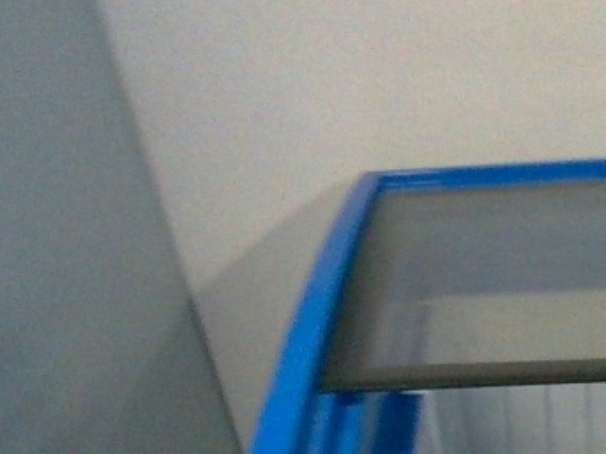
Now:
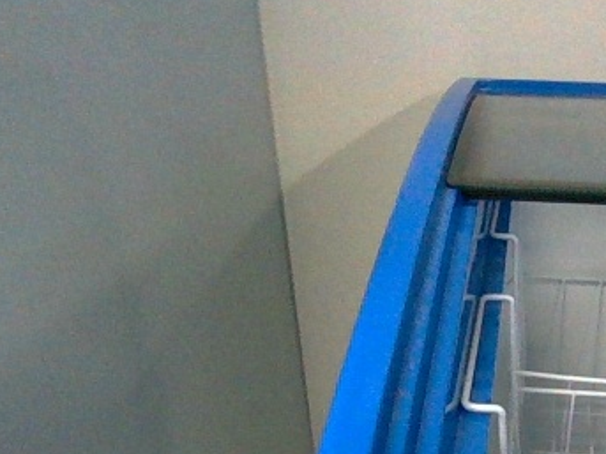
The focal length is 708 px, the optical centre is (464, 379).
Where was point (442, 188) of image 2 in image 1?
[315, 391]
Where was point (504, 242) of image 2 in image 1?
[412, 402]
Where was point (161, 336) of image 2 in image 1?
out of view
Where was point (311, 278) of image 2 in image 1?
[238, 382]
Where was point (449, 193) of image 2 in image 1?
[325, 398]
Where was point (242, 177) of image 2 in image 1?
[136, 304]
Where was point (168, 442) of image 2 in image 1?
out of view
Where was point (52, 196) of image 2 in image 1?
out of view
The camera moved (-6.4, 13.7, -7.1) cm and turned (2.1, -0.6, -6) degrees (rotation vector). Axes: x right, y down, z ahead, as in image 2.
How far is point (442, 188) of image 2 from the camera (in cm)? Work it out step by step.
Same point in image 1: (315, 391)
Lens distortion: small
Corrected for the turn = (315, 391) rotated by (-2.1, 0.6, 6) degrees = (321, 402)
Disparity in y = 402 - 188 = 214 px
Pixels from centre = 402 - 379 = 23 px
Depth = (focal length * move down - pixels from centre * move ahead) / disparity = (708 * 13.7 - 23 * (-7.1)) / 214 = (9699.6 - (-163.3)) / 214 = 9862.9 / 214 = 46.1 cm
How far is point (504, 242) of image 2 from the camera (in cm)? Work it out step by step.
Same point in image 1: (412, 402)
Lens distortion: small
Corrected for the turn = (412, 402) rotated by (-2.1, 0.6, 6) degrees = (416, 423)
Disparity in y = 423 - 242 = 181 px
Pixels from centre = 423 - 379 = 44 px
Depth = (focal length * move down - pixels from centre * move ahead) / disparity = (708 * 13.7 - 44 * (-7.1)) / 181 = (9699.6 - (-312.4)) / 181 = 10012 / 181 = 55.3 cm
